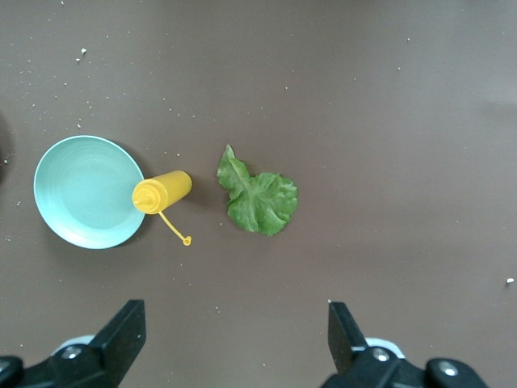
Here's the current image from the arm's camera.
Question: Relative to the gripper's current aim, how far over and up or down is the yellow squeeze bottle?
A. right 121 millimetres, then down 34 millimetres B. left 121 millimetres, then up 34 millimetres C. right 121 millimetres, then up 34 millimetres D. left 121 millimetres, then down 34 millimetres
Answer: B.

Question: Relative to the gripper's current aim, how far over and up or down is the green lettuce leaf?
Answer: Right 18 millimetres, then up 0 millimetres

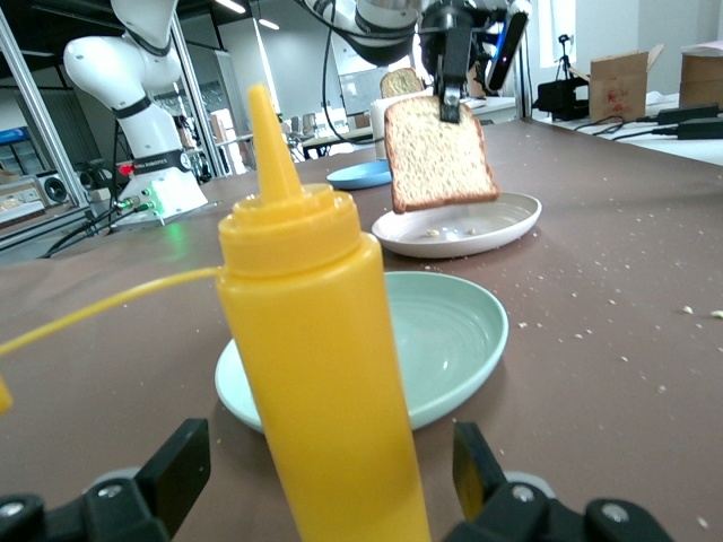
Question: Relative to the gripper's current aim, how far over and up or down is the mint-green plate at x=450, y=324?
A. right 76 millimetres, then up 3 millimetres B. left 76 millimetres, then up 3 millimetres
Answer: A.

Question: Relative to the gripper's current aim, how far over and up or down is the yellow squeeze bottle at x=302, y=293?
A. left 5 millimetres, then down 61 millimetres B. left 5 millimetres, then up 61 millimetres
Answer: B.

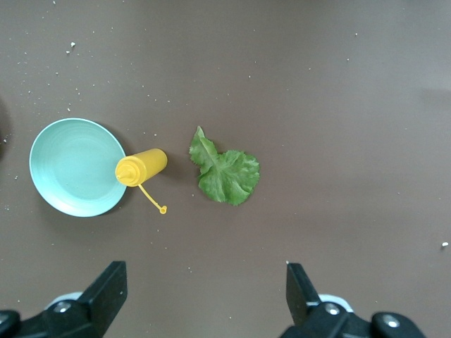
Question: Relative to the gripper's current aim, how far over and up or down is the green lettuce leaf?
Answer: Right 18 millimetres, then up 0 millimetres

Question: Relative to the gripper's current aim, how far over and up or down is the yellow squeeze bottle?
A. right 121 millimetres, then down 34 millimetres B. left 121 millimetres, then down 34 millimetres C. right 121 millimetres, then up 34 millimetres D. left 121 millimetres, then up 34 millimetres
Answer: D.

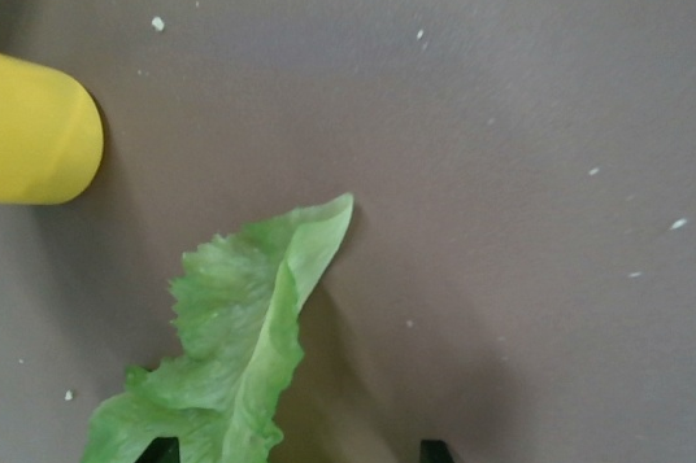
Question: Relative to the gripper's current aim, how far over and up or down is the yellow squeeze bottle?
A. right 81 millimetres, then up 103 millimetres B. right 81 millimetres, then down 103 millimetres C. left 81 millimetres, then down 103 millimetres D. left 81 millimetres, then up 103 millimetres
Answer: D.

